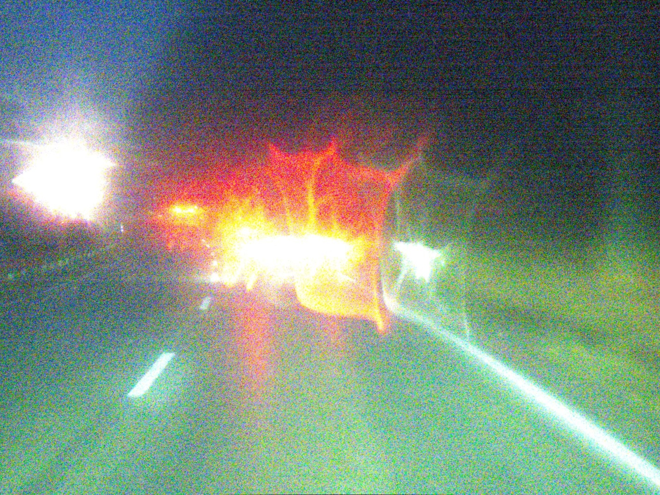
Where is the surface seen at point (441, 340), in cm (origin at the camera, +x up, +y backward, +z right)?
(-123, -1893, 150)

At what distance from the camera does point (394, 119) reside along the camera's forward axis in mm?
62820

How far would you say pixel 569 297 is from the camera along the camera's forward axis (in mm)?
23074

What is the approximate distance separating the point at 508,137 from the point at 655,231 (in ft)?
55.2

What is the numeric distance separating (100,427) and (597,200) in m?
22.4

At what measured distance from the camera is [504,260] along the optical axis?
102 feet

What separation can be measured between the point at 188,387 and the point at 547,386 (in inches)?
132

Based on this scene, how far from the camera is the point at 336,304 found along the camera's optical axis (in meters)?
28.0

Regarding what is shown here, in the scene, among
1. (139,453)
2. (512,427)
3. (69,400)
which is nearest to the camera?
(139,453)

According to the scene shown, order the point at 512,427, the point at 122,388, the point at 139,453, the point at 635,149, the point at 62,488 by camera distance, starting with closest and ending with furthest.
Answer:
the point at 62,488 → the point at 139,453 → the point at 512,427 → the point at 122,388 → the point at 635,149

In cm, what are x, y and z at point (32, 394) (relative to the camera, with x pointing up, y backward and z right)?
(-130, -1263, -265)

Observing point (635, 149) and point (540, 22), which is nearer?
point (635, 149)

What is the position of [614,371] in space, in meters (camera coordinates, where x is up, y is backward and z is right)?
(-1.14, -13.18, 2.65)

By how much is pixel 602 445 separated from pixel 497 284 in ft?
60.7

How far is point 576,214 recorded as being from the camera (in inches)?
1376

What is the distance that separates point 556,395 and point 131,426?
3967mm

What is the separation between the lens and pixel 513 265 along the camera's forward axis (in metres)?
30.3

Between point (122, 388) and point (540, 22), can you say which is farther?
point (540, 22)

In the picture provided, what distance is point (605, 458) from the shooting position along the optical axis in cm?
960

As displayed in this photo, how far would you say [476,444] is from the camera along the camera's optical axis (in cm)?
1009

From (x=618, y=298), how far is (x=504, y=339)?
617 cm

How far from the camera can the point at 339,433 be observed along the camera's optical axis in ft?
34.4

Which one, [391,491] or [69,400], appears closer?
[391,491]
